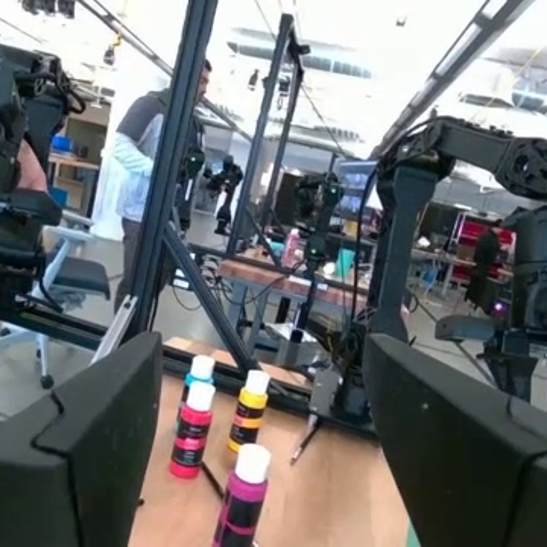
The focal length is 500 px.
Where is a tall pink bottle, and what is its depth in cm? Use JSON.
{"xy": [246, 488], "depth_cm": 40.7}
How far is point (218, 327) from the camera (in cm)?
76.8
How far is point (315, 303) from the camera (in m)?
1.96
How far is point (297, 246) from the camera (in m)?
2.38
